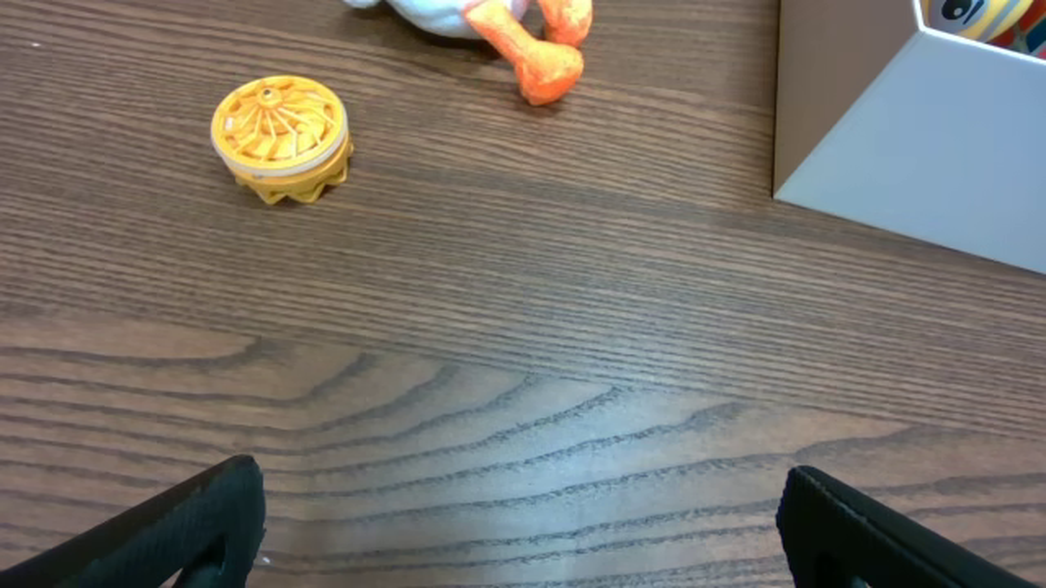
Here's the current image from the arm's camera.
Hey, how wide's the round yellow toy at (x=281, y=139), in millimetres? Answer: Probably around 50 mm.
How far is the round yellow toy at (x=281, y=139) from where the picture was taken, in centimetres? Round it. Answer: The round yellow toy at (x=281, y=139) sits about 20 cm away.
